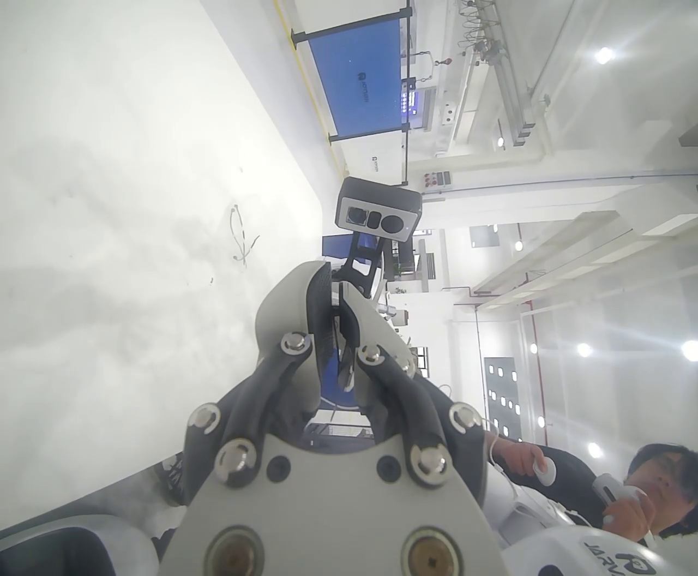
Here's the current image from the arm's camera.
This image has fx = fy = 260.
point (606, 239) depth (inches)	171
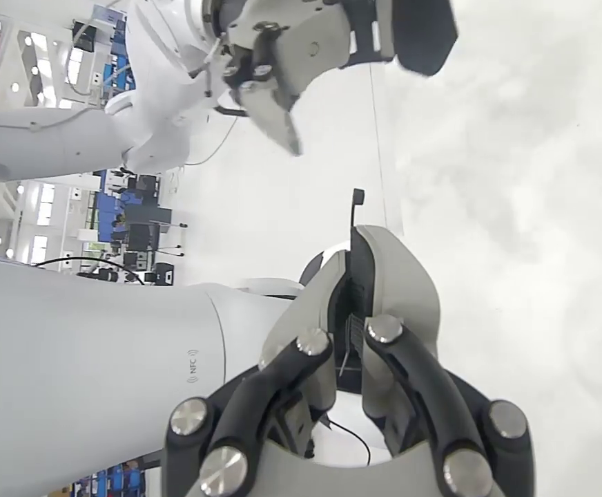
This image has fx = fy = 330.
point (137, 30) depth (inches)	12
